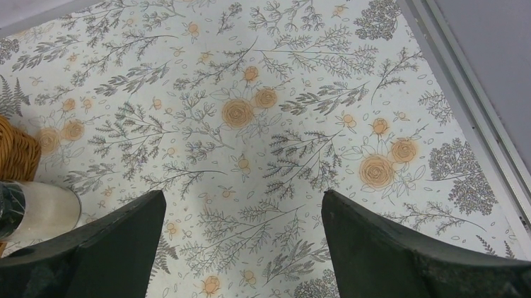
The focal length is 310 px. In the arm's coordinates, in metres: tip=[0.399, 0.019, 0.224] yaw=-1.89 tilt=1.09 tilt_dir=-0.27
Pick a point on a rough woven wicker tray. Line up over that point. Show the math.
Rough woven wicker tray: at (12, 149)
Spot straight below the gripper: (263, 214)
Error right in the image ~ -0.288 m
Error up in the image ~ 0.073 m
Image right, in the arm's axes = (cos(yaw), sin(yaw)) = (cos(-1.89), sin(-1.89)) = (-0.314, -0.949)
Image up, in the arm's axes = (-sin(yaw), cos(yaw)) = (0.949, -0.314)
Move = error right * image right + error up * image up = -0.288 * (-0.314, -0.949) + 0.073 * (0.949, -0.314) = (0.160, 0.250) m
Goal = tip + move = (0.399, 0.019) + (0.160, 0.250) = (0.559, 0.269) m
Length of the move = sqrt(0.160**2 + 0.250**2) = 0.297 m
Lined up before moving (within 0.02 m)? 0.297 >= 0.02, so no
